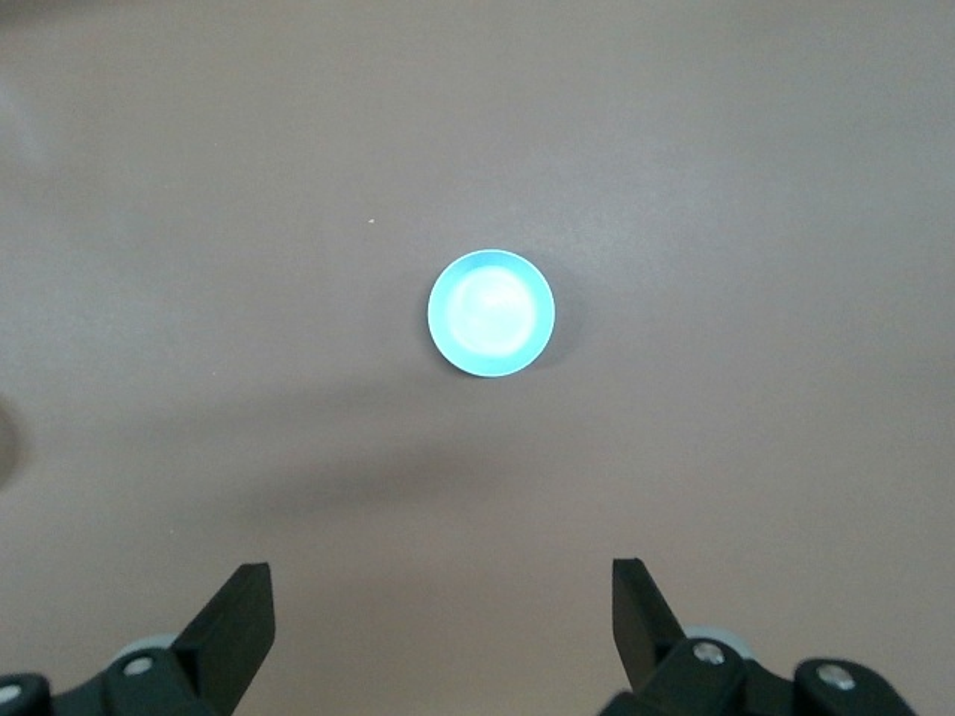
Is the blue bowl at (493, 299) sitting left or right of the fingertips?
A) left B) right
B) right
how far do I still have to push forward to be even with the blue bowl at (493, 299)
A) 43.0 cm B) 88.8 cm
A) 43.0 cm
